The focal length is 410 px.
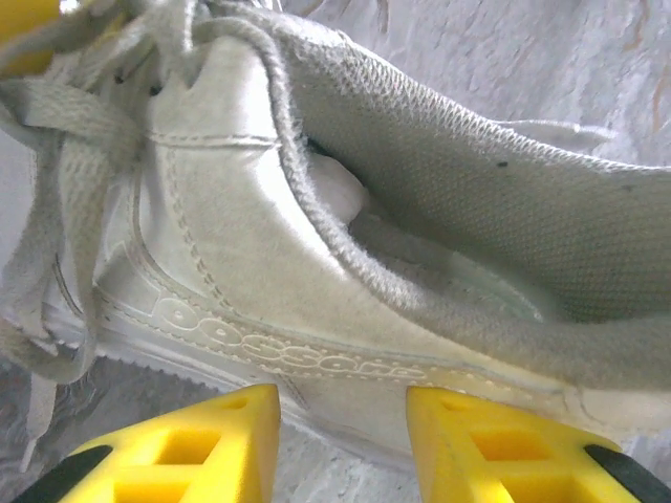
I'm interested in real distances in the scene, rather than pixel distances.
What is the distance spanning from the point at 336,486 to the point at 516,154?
5.65 inches

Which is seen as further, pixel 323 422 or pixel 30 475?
pixel 30 475

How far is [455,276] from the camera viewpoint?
4.23 inches

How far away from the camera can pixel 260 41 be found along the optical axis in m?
0.075

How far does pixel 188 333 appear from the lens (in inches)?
3.51

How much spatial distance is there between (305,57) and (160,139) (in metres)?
0.032

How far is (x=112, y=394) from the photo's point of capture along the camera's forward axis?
0.172 m

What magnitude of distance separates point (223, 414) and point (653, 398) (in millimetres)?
75

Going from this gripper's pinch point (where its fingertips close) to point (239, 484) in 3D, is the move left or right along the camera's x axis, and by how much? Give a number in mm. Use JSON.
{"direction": "left", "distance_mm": 17}

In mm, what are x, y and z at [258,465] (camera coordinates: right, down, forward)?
(-15, 39, 74)

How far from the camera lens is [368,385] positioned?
9.0cm

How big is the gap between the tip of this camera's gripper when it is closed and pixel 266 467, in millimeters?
21

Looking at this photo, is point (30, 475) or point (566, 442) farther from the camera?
point (30, 475)

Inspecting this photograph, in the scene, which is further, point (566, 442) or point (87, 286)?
point (87, 286)

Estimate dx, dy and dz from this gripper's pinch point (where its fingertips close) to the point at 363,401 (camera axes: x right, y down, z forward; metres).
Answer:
(0.004, -0.001, 0.002)

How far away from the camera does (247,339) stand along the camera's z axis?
0.084 m

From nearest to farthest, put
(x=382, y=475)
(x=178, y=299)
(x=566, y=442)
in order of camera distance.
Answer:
1. (x=566, y=442)
2. (x=178, y=299)
3. (x=382, y=475)

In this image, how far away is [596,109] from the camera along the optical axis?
183mm

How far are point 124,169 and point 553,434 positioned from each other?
3.47 inches

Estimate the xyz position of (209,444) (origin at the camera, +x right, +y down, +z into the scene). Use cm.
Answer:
(-2.3, 3.4, 7.1)

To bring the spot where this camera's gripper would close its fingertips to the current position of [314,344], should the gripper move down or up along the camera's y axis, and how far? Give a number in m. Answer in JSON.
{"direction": "up", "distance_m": 0.017}

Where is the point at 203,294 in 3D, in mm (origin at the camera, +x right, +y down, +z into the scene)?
(-27, 9, 82)

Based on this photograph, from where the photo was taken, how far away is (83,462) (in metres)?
0.061

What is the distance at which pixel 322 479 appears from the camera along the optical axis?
6.48 inches

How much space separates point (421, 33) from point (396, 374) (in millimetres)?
168

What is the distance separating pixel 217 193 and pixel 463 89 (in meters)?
0.151

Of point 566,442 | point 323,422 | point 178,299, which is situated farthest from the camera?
point 323,422
